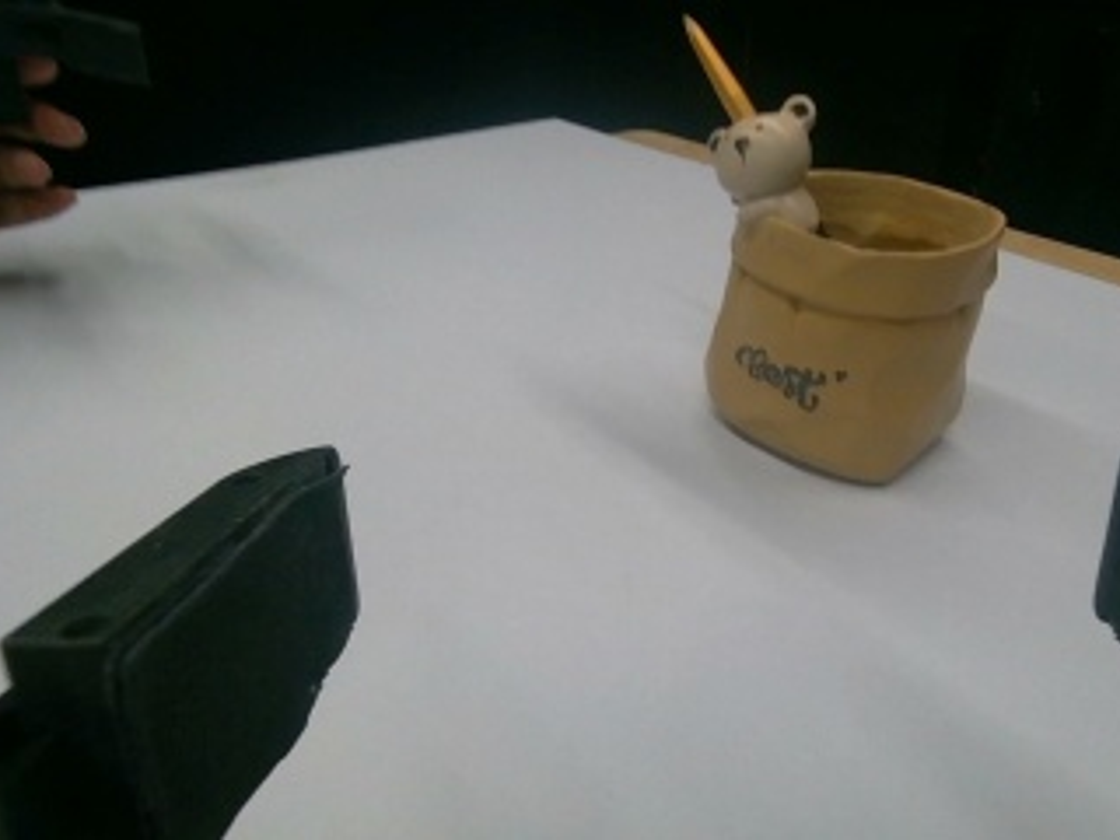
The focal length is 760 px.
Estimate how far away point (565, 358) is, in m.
0.312
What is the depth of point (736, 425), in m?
0.258
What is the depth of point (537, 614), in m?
0.196
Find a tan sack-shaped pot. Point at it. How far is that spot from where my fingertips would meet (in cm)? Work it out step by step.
Where the fingertips would meet: at (713, 464), depth: about 11.2 cm
Tan sack-shaped pot: at (848, 320), depth: about 21.0 cm
Forward = object depth - fingertip depth = 21.0 - 11.2 = 9.8 cm
Right of the fingertips: about 4.5 cm
Down from the fingertips: about -3.4 cm
Total distance = sqrt(forward^2 + right^2 + down^2) = sqrt(9.8^2 + 4.5^2 + (-3.4)^2) = 11.3 cm
